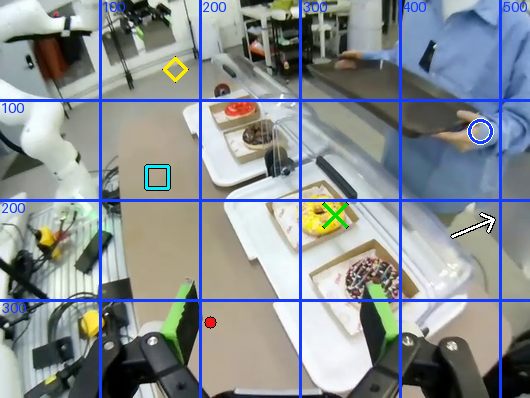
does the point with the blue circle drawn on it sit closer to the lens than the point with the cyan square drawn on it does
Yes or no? Yes.
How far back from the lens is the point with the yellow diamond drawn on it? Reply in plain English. 362.9 cm or so.
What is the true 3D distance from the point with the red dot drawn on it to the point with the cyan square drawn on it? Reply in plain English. 44.3 cm or so.
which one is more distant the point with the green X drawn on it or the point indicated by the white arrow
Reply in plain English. The point indicated by the white arrow is deeper.
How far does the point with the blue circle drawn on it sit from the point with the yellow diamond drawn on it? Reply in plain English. I'd say 391.9 cm.
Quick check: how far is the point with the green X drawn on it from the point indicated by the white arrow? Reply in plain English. approx 163.5 cm
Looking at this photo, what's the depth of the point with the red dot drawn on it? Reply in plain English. Roughly 48.4 cm.
